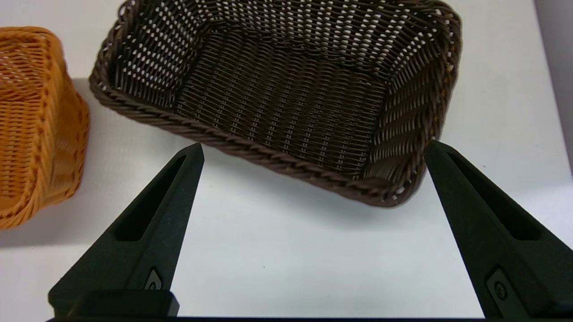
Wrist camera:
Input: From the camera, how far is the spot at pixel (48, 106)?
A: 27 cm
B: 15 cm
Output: A
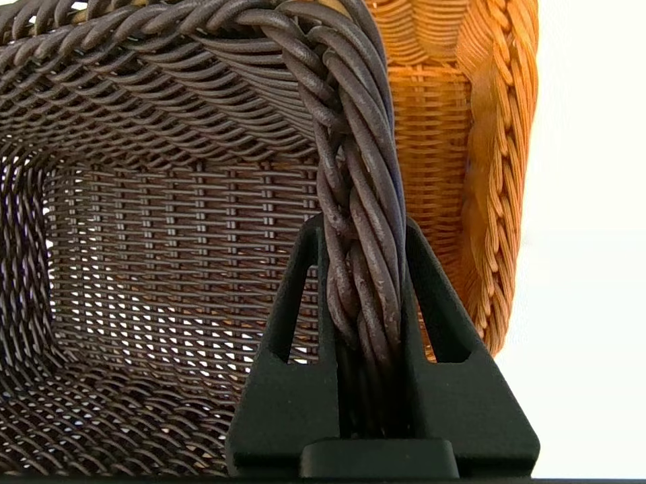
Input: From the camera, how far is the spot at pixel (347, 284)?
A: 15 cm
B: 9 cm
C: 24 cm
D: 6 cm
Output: B
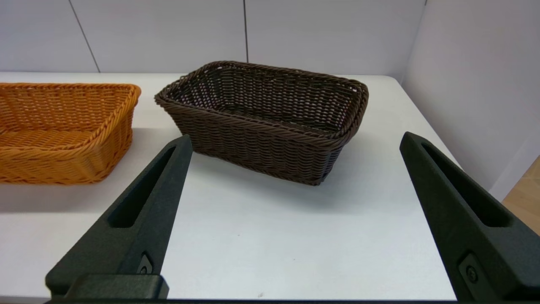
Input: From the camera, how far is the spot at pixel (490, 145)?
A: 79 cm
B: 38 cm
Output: B
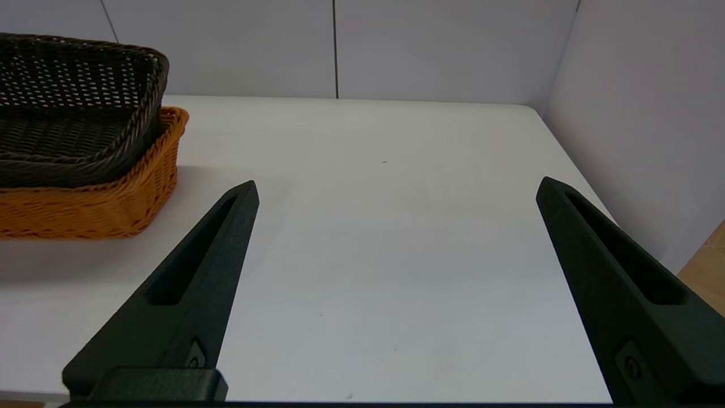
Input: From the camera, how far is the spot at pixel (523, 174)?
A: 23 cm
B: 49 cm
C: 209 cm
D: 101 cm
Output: B
